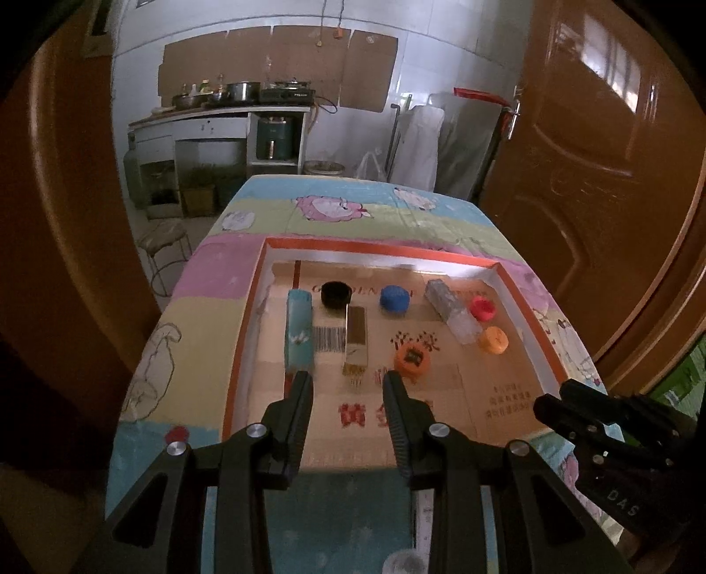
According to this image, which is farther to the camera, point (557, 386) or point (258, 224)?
point (258, 224)

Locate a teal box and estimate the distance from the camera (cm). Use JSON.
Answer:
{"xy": [299, 329], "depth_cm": 21.9}

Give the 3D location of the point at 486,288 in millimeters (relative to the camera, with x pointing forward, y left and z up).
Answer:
(324, -178, 26)

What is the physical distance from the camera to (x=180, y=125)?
3.597ft

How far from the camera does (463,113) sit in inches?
47.39

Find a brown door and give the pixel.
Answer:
[608,176]

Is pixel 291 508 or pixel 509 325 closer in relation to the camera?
pixel 291 508

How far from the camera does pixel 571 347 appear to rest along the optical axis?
28.2 cm

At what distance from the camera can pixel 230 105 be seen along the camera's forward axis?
3.703 ft

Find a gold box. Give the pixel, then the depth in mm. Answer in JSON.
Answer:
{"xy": [355, 337], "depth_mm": 215}

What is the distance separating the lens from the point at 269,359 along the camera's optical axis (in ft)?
0.693

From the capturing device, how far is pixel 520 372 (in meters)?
0.237

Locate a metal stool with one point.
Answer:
(165,247)

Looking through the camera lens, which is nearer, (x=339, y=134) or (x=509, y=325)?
(x=509, y=325)

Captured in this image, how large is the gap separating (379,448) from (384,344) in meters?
0.095

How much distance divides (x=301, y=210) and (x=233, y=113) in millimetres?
1346

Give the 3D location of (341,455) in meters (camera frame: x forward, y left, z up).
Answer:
(0.167, 0.006, -0.100)

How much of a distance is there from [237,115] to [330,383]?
163.7 cm

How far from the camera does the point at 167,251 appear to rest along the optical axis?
1269mm

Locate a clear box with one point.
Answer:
(452,310)

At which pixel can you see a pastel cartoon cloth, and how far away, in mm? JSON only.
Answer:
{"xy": [353, 207], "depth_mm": 445}

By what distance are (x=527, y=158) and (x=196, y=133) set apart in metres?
1.681

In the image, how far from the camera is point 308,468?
0.513ft
